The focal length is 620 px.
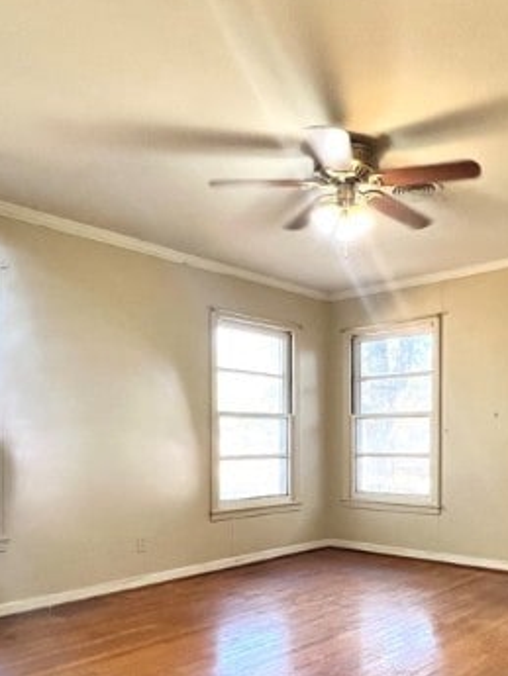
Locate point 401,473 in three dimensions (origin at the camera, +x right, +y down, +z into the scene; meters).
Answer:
(1.46, 1.35, 5.83)

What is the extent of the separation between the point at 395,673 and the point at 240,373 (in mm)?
3391

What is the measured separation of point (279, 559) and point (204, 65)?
14.3 feet

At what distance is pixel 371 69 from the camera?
2745mm

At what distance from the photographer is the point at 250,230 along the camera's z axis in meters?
4.80

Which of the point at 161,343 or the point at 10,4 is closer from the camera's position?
the point at 10,4

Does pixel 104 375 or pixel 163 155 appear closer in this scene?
pixel 163 155

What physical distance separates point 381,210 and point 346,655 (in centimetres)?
247

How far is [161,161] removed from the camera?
377 cm

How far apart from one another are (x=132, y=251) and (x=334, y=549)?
3446 mm

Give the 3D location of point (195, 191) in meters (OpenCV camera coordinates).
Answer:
(-0.33, -0.86, 4.16)

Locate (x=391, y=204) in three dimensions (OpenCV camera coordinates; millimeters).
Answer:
(760, -684, 3445)

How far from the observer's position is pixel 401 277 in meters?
5.92

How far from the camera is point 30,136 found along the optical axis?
359 cm

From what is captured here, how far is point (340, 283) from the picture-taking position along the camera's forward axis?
6.23 meters

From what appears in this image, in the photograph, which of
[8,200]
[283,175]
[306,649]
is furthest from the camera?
[8,200]

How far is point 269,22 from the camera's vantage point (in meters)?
2.53

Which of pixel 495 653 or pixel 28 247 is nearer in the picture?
pixel 495 653

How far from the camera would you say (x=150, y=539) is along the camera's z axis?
16.2 feet

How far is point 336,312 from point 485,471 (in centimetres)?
233

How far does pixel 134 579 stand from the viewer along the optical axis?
15.7 feet

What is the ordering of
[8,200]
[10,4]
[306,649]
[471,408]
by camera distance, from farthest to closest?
[471,408]
[8,200]
[306,649]
[10,4]

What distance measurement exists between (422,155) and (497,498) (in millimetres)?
3072
